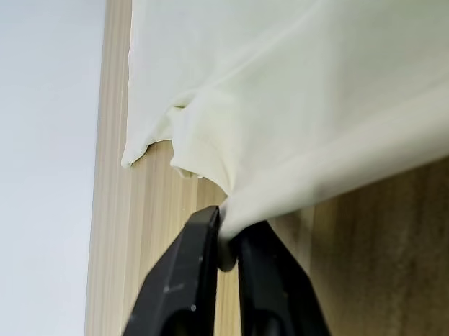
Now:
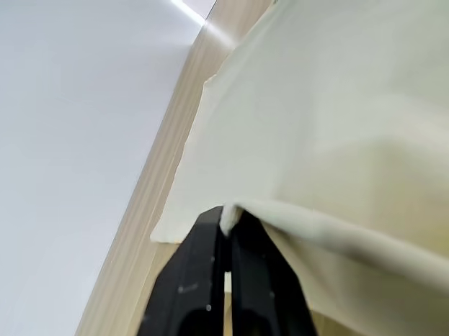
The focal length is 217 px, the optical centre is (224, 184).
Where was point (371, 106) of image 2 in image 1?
out of view
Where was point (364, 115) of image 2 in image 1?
out of view
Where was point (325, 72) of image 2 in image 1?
out of view
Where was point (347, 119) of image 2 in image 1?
out of view
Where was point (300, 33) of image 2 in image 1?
out of view
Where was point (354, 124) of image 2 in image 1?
out of view
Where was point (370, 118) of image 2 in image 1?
out of view
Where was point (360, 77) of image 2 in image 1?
out of view
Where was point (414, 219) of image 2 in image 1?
out of view
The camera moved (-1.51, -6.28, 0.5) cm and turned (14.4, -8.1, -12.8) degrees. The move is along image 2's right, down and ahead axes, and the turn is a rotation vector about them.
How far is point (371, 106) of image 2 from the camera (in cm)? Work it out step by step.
In image 1: out of view, so can't triangulate
Depth by eye ~ 13.2 cm
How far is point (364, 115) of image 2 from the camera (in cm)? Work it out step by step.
In image 1: out of view, so can't triangulate
Depth by eye ~ 13.3 cm
